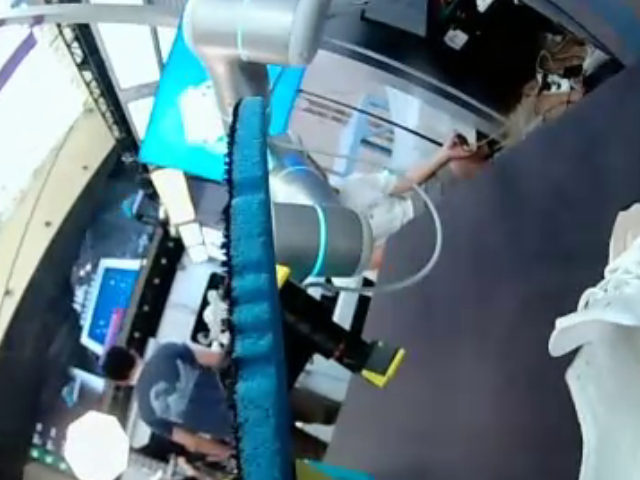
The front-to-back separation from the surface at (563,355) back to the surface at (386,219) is 126 centimeters.
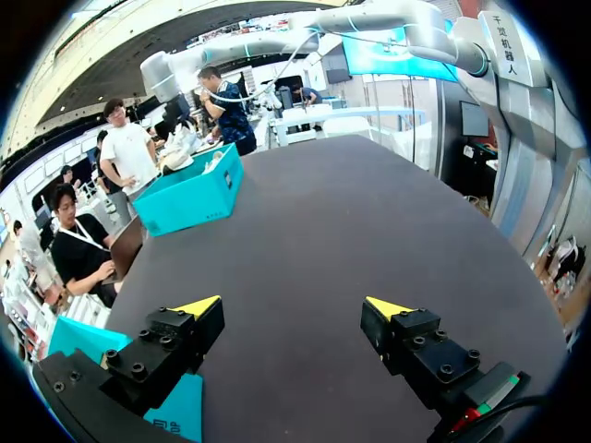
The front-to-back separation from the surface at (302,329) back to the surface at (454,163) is 115 centimeters.
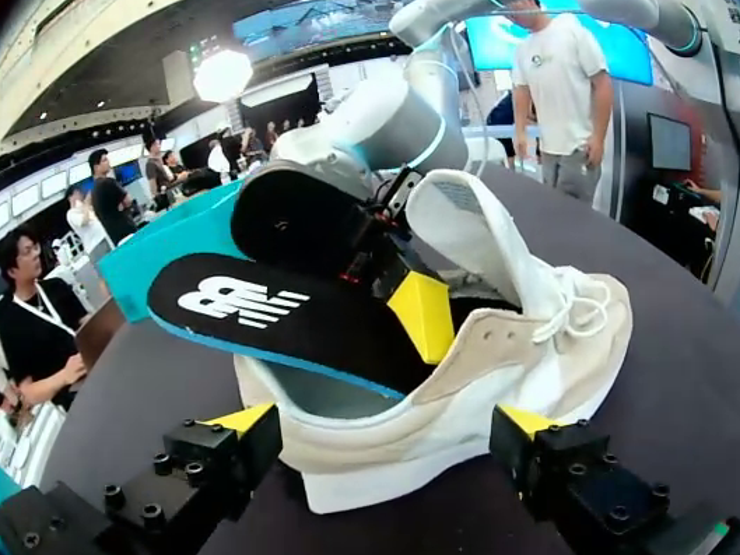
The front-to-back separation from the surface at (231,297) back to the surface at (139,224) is 218 centimeters.
